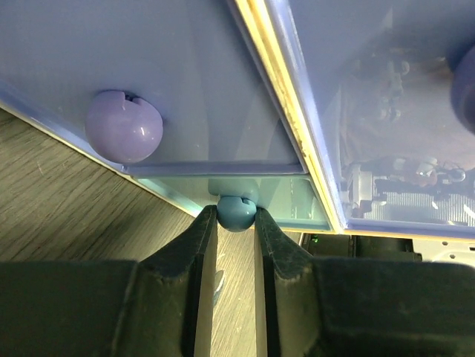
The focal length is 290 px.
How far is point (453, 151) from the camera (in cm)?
7.3
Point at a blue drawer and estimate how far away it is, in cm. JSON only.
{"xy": [177, 53], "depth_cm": 5.8}
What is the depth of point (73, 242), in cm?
10.2
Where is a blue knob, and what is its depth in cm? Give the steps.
Location: (236, 211)
Endpoints: (217, 214), (254, 214)
Span in the image = 254 - 217 = 37 px
Physical span ≈ 1.7 cm
Depth = focal length * physical span / span in the image = 290 * 1.7 / 37 = 13.3 cm
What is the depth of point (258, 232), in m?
0.109
